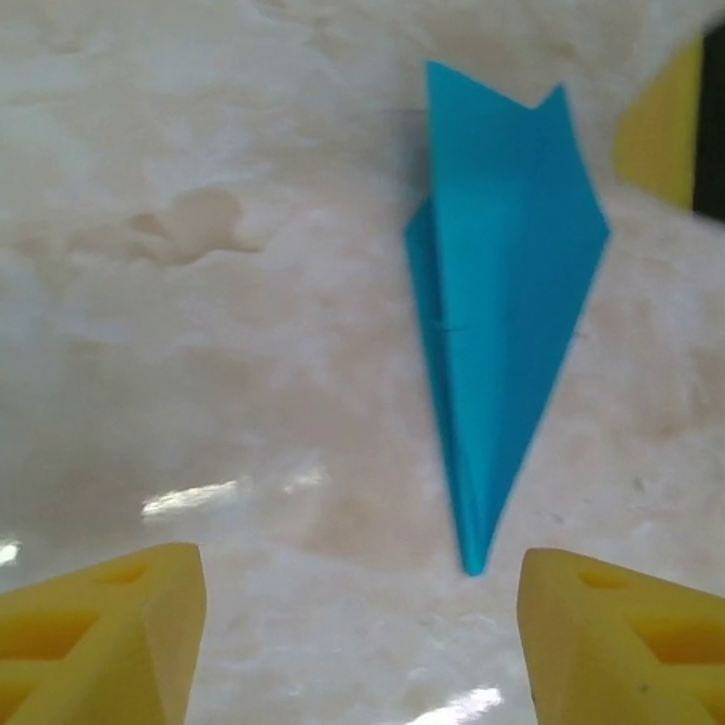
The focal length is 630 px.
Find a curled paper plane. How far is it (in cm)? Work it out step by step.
Pixel: (508, 236)
Endpoints: (464, 566), (524, 106)
Size in the image = sqrt((524 - 464)^2 + (566 - 106)^2) = 464 px
Real size: about 18.2 cm
Distance from the camera = focal length * real size / size in the image = 630 * 18.2 / 464 = 24.7 cm
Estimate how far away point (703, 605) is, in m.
0.071
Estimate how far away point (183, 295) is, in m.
0.211
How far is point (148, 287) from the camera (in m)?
0.207
